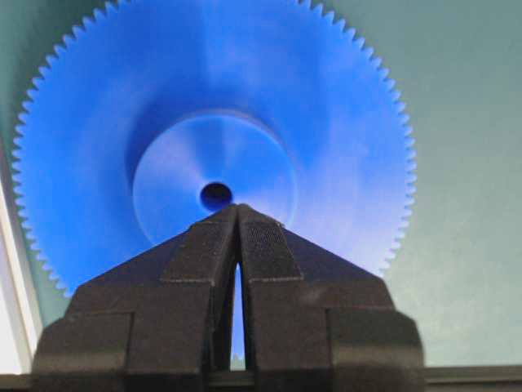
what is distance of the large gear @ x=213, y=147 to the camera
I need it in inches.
It's 7.6 in away.

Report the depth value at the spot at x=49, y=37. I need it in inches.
Roughly 7.8 in.

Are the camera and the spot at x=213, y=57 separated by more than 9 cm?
yes

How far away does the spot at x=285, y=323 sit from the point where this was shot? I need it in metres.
The camera is 0.088 m from the spot at x=285, y=323.

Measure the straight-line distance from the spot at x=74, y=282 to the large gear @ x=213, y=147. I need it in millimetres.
Approximately 84 mm.

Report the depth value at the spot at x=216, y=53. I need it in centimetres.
About 19.0 cm.

